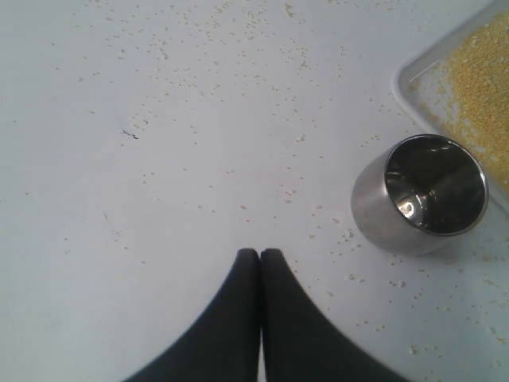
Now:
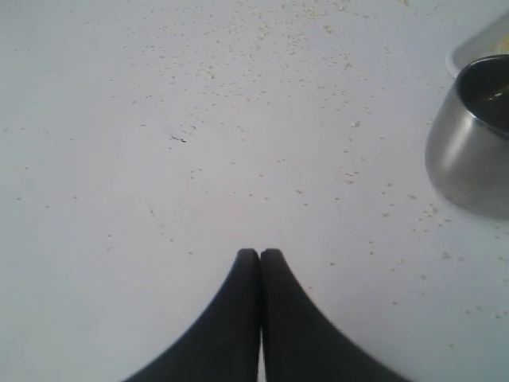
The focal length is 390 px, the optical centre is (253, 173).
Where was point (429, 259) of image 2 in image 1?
[339, 280]
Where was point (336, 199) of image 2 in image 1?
[274, 217]
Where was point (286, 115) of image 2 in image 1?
[238, 119]
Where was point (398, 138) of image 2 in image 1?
[334, 159]
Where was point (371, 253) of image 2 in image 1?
[296, 272]
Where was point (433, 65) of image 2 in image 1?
[380, 77]
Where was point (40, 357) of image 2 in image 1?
[13, 354]
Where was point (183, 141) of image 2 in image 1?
[135, 137]
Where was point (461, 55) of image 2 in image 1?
[406, 74]
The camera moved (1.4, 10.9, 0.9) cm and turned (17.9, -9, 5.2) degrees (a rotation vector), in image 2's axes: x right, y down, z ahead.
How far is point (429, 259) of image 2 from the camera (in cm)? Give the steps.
Match in image 1: (339, 280)
Lens distortion: small
Corrected for the turn = (339, 280) rotated by (-17.9, 9, -5.2) degrees = (444, 426)
Shift in y = 426 - 259 = 167 px
Pixels from centre = 426 - 173 = 253 px
Depth = (focal length × move down - pixels from centre × move ahead) / shift = (390 × 10.9 - 253 × 0.9) / 167 = (4251 - 227.7) / 167 = 4023.3 / 167 = 24.1 cm
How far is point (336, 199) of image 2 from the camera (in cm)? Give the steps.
Match in image 1: (274, 217)
Lens distortion: small
Corrected for the turn = (274, 217) rotated by (-17.9, 9, -5.2) degrees = (352, 347)
Shift in y = 347 - 199 = 148 px
Pixels from centre = 347 - 173 = 174 px
Depth = (focal length × move down - pixels from centre × move ahead) / shift = (390 × 10.9 - 174 × 0.9) / 148 = (4251 - 156.6) / 148 = 4094.4 / 148 = 27.7 cm
